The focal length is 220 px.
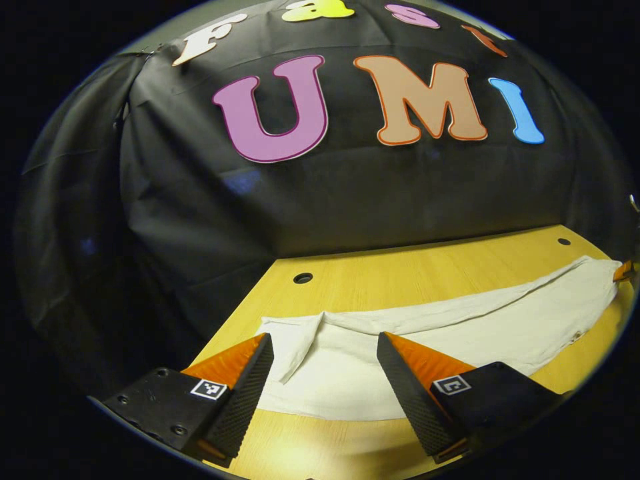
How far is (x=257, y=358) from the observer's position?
0.101 m

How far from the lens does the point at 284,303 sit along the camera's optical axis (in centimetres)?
44.4

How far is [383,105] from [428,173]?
8.54 inches

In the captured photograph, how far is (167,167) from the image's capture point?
1.567 feet

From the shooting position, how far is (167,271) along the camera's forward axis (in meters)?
0.606

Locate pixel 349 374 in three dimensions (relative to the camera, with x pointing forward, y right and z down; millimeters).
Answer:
(234, 39, 207)

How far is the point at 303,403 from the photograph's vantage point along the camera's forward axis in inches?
7.84

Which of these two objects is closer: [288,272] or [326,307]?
[326,307]

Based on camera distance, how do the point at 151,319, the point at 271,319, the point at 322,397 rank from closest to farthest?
the point at 322,397 → the point at 271,319 → the point at 151,319

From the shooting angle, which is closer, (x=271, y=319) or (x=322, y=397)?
(x=322, y=397)

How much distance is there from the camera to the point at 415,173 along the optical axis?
46.0 cm

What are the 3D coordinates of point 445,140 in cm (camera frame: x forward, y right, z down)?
(40.1, 30.4, -27.9)

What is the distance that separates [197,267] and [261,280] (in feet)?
0.847

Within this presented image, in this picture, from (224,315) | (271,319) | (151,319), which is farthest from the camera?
(224,315)

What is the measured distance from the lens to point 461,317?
27.3cm

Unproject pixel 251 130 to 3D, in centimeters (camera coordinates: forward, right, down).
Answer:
(44.4, -17.0, -30.8)

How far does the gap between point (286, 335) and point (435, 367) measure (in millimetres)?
308

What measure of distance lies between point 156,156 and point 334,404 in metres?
0.776

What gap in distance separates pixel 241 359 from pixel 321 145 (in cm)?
48.7

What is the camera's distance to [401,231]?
0.548m

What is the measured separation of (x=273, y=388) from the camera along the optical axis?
228mm

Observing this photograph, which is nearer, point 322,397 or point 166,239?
point 322,397

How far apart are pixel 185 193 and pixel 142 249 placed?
11.80 inches
